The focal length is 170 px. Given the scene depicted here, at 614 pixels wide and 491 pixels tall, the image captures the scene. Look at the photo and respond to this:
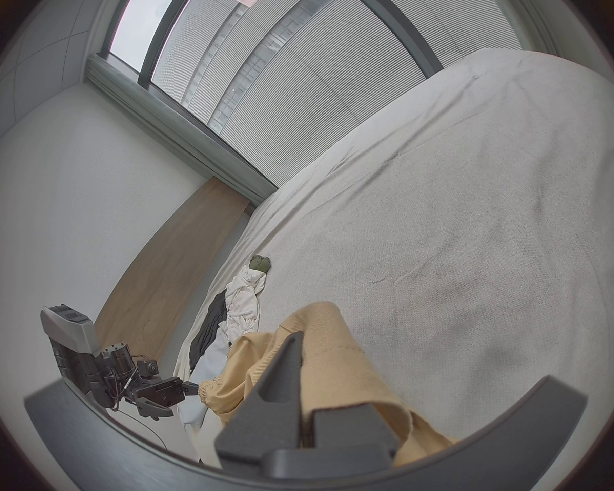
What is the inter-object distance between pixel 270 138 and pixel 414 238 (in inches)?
49.19

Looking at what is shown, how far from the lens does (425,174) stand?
276mm

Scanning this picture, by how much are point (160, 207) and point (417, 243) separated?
141.2 cm

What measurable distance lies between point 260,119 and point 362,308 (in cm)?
131.6

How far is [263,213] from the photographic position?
110.3 centimetres

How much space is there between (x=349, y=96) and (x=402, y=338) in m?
1.201

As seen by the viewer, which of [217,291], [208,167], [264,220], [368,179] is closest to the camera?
[368,179]

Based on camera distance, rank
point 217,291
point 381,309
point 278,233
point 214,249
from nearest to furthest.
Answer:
point 381,309
point 278,233
point 217,291
point 214,249

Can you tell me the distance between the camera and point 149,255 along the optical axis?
2.660 ft

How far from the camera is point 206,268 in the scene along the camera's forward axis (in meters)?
1.011

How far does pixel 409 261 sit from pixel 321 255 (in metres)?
0.193

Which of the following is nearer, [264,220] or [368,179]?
[368,179]

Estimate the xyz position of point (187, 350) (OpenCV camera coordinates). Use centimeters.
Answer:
(-52.8, 46.8, 61.9)

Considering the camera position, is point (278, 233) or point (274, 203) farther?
point (274, 203)

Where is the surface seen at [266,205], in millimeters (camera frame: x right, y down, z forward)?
(-278, -274, 1183)

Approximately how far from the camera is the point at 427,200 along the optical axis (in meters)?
0.243

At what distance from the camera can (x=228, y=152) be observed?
1.144 meters

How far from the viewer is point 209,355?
431 millimetres

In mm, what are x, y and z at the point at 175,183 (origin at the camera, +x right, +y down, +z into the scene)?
(-1001, -466, 1100)

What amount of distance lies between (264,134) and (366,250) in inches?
48.29

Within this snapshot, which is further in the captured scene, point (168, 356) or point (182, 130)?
point (182, 130)

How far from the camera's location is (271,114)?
1.000 metres

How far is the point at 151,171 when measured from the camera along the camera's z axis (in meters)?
0.982
